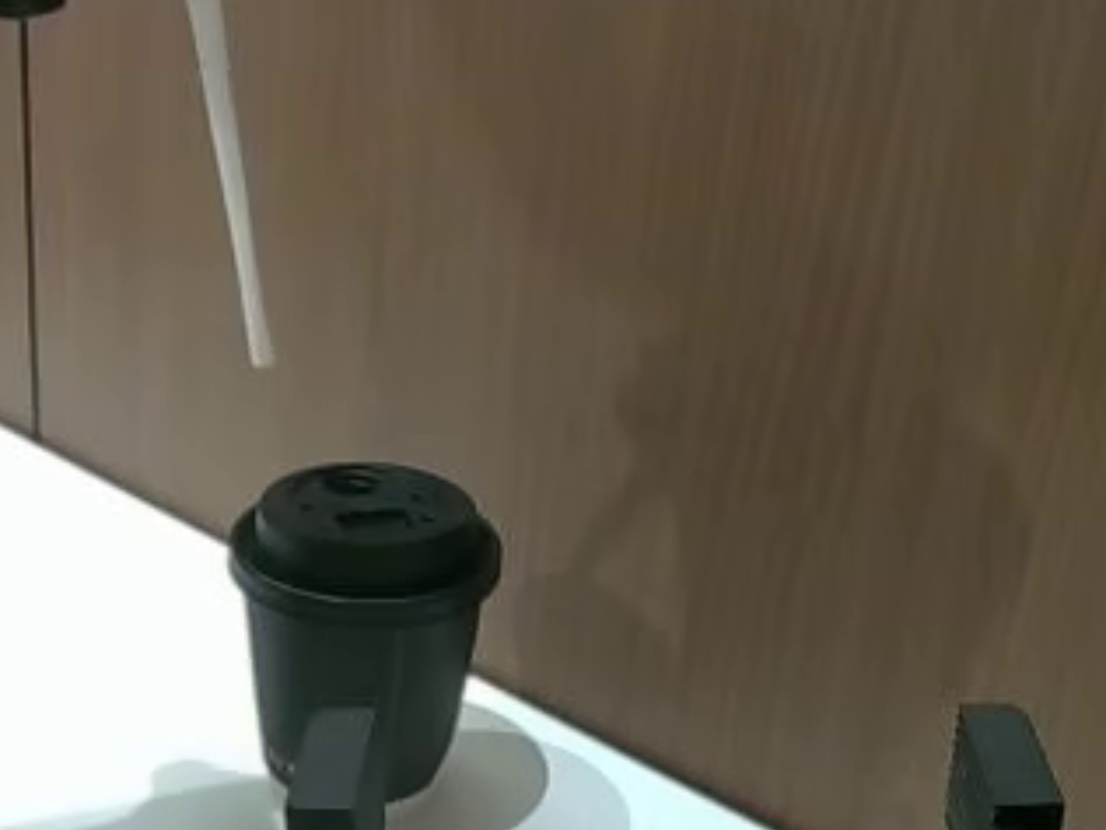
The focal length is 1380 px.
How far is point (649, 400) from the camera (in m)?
0.48
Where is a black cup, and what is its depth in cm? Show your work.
Location: (369, 565)
Opposite edges: (251, 606), (471, 647)
Size in the image = √((471 - 251)² + (647 - 606)²) = 224 px
Real size ≈ 7.1 cm
Distance from the camera = focal length × real size / size in the image = 1380 × 7.1 / 224 = 43.7 cm
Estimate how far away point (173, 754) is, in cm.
49.0
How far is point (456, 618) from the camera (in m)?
0.44
